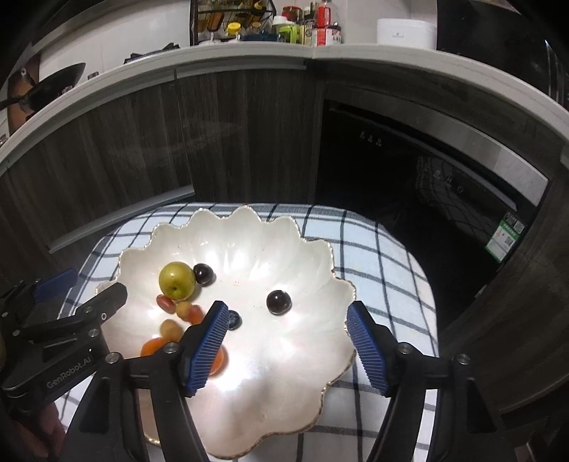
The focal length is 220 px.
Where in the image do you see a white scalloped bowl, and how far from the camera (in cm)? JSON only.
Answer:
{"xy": [245, 213], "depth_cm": 29.0}

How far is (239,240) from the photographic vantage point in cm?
29.3

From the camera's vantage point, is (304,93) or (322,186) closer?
(304,93)

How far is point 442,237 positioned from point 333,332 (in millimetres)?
342

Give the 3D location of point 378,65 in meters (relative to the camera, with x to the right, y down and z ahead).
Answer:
(0.199, -0.394, 0.331)

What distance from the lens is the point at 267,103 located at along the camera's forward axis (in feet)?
1.71

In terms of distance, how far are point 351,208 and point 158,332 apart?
57.5 centimetres

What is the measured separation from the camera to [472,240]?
301 millimetres

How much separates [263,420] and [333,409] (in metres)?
0.07

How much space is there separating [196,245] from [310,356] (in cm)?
20.8

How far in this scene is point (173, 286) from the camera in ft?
0.76

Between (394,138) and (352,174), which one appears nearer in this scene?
(394,138)

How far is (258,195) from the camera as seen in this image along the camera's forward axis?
0.72m

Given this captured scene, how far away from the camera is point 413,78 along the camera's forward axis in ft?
0.92

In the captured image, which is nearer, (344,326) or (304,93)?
(344,326)

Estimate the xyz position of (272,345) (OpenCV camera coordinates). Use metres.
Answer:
(-0.017, 0.110, 0.221)

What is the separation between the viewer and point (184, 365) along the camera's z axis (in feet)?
0.21

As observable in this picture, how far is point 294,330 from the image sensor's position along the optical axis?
0.23 metres

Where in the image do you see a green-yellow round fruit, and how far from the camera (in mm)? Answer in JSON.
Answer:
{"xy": [176, 279], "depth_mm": 230}
